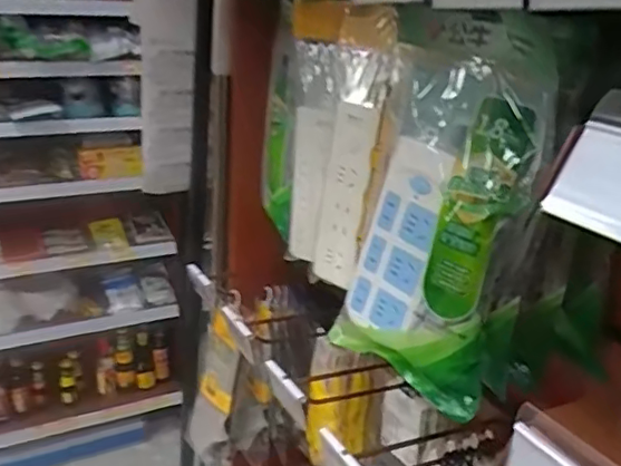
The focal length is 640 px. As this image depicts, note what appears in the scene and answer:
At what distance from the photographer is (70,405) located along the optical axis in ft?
8.636

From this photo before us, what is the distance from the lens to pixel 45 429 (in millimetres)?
2599

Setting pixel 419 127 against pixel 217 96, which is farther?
pixel 217 96

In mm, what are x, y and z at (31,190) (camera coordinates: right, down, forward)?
(-1013, -156, 2292)

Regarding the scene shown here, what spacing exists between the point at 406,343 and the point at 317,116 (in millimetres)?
280

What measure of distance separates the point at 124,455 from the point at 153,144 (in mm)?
1981

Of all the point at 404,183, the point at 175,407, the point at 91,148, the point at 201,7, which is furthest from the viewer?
the point at 175,407

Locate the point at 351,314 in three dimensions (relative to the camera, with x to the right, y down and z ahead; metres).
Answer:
(0.039, 0.077, 0.596)

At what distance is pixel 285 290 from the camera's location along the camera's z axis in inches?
39.51

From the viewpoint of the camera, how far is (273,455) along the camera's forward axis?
1005mm

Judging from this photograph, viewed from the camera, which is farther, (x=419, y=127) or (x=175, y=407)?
(x=175, y=407)

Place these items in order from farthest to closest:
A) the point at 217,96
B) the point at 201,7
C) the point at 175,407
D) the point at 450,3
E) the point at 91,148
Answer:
the point at 175,407 → the point at 91,148 → the point at 217,96 → the point at 201,7 → the point at 450,3

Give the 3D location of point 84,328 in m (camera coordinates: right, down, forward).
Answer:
(-0.914, 0.385, 2.552)

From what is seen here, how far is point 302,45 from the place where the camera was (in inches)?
27.75

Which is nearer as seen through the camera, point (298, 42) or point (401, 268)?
point (401, 268)

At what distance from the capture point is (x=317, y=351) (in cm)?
90.2

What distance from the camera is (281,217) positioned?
846 mm

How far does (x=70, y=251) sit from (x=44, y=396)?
61.4 centimetres

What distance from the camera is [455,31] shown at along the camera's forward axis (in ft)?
1.681

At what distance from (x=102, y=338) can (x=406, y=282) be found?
2.304 m

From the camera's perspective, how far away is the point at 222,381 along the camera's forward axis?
101.3cm

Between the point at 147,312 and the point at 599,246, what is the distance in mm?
2297

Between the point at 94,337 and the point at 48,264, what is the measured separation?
1.188ft
